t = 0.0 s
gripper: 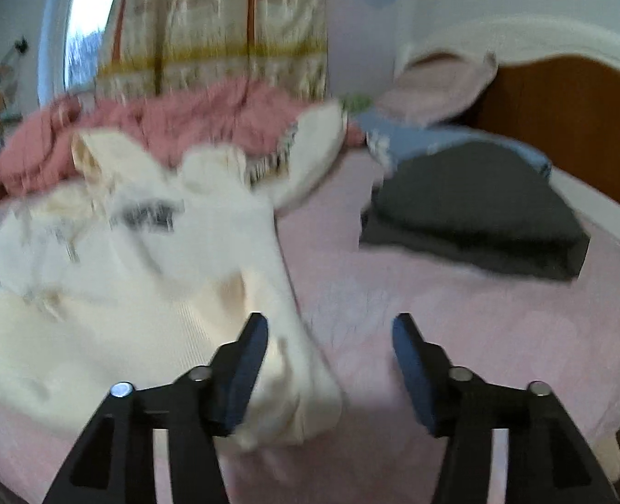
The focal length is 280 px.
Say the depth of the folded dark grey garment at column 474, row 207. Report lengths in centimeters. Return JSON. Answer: {"value_cm": 26.9}
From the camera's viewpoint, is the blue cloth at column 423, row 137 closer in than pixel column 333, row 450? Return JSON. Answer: {"value": false}
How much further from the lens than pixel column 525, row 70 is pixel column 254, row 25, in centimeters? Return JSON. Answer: {"value_cm": 49.9}
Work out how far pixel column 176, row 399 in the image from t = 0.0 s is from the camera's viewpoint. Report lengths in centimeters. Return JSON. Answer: {"value_cm": 6.4}
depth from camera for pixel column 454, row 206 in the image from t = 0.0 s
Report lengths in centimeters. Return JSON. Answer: {"value_cm": 28.1}
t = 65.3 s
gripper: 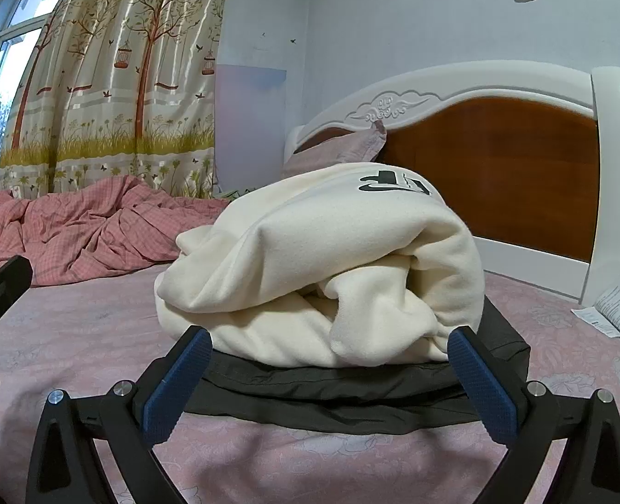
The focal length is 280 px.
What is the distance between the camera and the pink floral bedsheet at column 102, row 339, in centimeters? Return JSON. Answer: {"value_cm": 28.2}
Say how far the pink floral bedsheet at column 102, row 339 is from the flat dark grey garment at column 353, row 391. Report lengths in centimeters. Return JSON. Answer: {"value_cm": 32.2}
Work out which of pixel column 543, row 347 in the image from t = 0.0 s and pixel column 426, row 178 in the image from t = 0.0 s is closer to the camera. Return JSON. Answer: {"value": "pixel column 543, row 347 in the image from t = 0.0 s"}
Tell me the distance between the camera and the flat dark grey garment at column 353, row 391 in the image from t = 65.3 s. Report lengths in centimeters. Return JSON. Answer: {"value_cm": 16.8}
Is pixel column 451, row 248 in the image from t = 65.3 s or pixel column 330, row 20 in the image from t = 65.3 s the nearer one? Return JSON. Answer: {"value": "pixel column 451, row 248 in the image from t = 65.3 s"}
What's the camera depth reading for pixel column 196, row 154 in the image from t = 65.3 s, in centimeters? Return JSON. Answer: {"value_cm": 121.2}
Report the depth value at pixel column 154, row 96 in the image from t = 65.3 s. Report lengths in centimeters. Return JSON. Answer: {"value_cm": 100.9}
